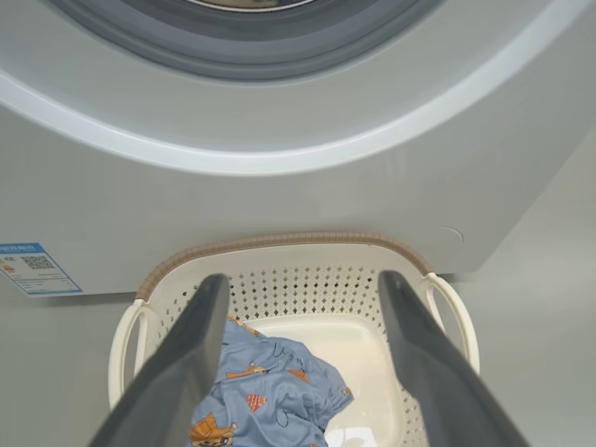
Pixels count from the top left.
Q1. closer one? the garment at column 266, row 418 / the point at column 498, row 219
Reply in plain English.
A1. Of the garment at column 266, row 418 and the point at column 498, row 219, the lower depth value goes to the garment at column 266, row 418.

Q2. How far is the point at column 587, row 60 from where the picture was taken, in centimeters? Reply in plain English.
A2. The depth at the point at column 587, row 60 is 24.6 centimetres.

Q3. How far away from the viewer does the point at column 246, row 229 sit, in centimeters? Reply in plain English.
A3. The z-distance from the camera to the point at column 246, row 229 is 35.3 centimetres.

